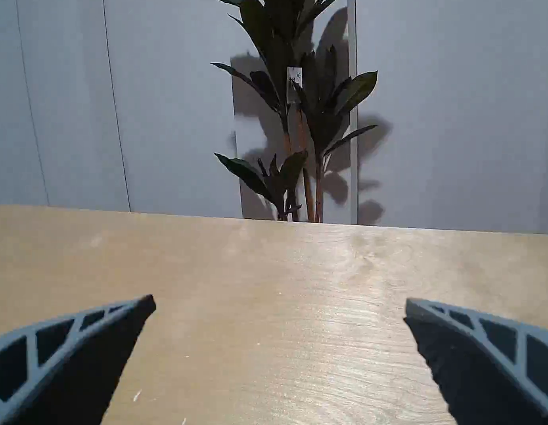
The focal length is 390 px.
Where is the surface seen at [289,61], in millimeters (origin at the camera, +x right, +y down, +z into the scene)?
(50, -515, 1285)

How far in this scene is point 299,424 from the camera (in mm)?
257

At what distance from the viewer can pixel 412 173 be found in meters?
1.643

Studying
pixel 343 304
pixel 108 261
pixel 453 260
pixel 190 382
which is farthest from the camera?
pixel 108 261

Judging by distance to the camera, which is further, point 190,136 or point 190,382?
point 190,136

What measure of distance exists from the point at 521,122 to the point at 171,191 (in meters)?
1.685

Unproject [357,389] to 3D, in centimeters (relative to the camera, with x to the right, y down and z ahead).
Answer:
(6.2, 13.3, 28.2)

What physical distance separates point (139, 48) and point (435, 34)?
140.4 cm

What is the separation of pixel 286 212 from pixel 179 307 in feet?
3.451

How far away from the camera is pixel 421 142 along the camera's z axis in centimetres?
158.9

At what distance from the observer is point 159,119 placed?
1961 mm

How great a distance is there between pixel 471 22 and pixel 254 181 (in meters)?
1.050

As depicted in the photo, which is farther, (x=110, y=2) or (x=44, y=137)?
(x=44, y=137)

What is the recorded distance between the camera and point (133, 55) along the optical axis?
75.00 inches

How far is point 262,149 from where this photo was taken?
64.18 inches

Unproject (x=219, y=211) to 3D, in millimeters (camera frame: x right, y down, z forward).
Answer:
(-286, -2, 2003)

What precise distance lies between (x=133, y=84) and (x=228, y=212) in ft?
2.737

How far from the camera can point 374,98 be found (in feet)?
5.256

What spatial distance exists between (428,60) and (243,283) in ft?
4.619

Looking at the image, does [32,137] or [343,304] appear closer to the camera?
[343,304]

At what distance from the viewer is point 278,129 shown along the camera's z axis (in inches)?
62.13

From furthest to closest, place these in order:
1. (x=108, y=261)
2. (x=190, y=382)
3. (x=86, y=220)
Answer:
(x=86, y=220), (x=108, y=261), (x=190, y=382)

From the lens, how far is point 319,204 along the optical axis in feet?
5.135
